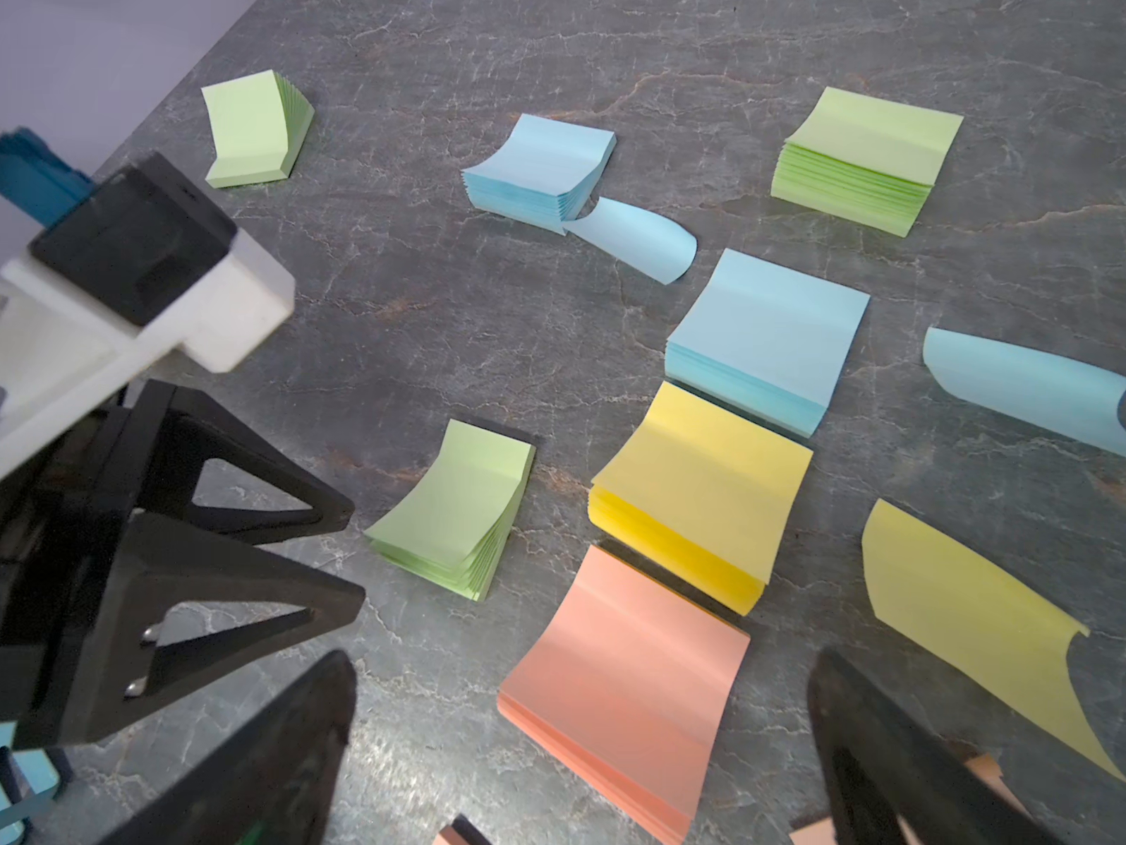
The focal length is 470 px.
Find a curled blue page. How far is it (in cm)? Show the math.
Position in the image: (1035, 386)
Edge pixels: (1040, 426), (1065, 357)
Size in pixels = √((1065 - 1040)² + (426 - 357)²) = 73 px
Real size ≈ 3.1 cm
Distance from the camera = focal length · real size / size in pixels = 470 · 3.1 / 73 = 20.0 cm
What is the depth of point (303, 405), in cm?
30.3
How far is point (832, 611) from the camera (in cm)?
20.2
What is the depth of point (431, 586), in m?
0.242
